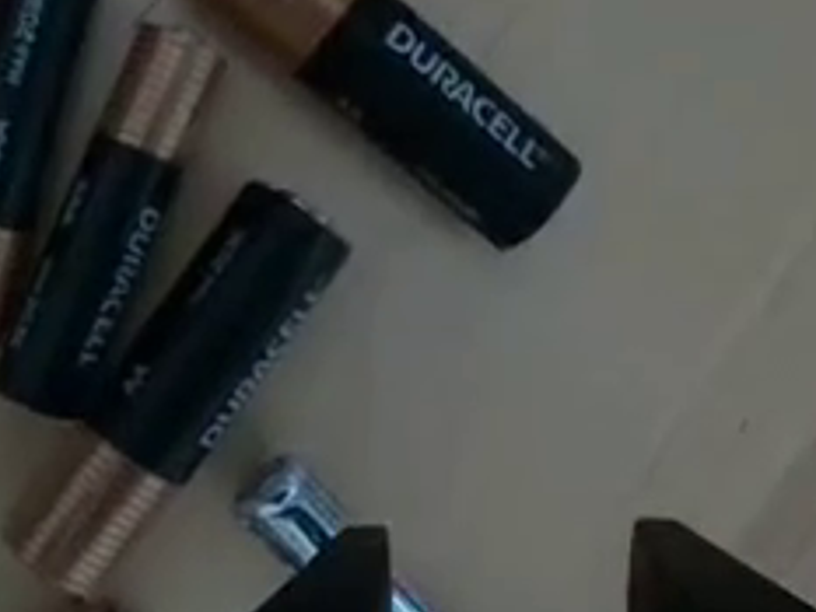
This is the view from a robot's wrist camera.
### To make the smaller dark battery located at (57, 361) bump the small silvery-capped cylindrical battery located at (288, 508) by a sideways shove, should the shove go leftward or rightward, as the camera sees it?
rightward

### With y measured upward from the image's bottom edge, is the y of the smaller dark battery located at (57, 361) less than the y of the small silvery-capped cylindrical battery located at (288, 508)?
no

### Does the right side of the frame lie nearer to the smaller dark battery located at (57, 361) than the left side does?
no

